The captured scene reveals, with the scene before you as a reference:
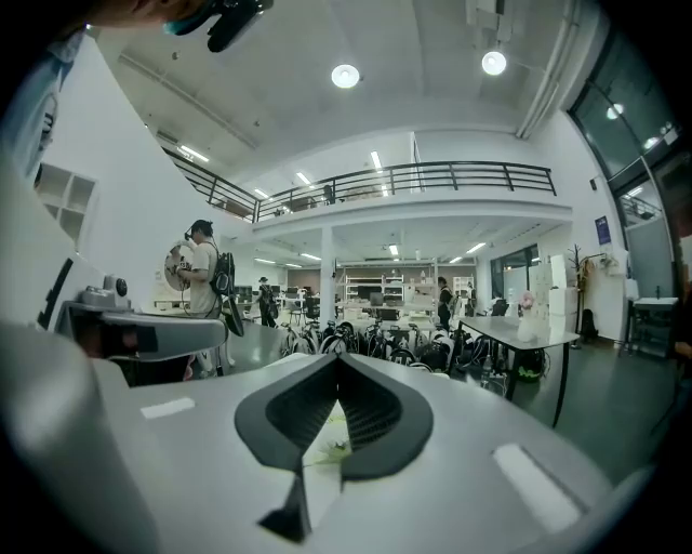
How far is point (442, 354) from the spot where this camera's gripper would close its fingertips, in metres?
2.11

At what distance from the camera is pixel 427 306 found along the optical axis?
2.58 m

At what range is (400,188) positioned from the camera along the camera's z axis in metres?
2.96

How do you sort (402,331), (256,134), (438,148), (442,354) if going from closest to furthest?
(442,354)
(402,331)
(438,148)
(256,134)

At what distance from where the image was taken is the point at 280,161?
4.28m

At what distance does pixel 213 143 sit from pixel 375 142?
17.768ft

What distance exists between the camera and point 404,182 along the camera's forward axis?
125.53 inches

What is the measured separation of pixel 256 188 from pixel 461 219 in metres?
7.82

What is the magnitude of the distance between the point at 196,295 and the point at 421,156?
457.7 centimetres

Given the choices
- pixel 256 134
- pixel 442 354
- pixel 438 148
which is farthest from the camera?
pixel 256 134

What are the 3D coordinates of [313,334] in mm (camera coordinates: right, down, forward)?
(-448, 940, 2364)

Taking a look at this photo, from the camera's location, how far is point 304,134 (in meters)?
3.74

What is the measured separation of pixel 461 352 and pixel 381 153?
5798mm

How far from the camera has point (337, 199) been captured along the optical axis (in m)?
3.70

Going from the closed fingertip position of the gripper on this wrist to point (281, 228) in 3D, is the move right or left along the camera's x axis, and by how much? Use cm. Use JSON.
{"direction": "left", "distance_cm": 148.2}

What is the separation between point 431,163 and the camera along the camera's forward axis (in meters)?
2.73

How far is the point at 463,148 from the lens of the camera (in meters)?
2.60

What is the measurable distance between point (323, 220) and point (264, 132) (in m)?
3.84

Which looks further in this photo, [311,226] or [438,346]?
[311,226]

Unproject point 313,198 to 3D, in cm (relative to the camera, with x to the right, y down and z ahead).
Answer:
(-74.9, -188.6, 389.4)

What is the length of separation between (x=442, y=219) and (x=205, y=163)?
8182mm

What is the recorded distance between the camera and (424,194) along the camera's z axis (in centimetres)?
256.0

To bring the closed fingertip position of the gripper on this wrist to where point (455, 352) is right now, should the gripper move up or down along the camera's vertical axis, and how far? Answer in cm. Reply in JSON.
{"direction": "down", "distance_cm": 90.1}

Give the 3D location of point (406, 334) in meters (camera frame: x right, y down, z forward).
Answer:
(0.975, 0.954, 2.330)

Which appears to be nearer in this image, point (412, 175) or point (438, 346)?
point (438, 346)

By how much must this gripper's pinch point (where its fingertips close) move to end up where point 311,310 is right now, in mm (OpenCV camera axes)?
(-945, 1098, 4840)

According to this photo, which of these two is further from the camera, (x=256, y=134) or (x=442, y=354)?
(x=256, y=134)
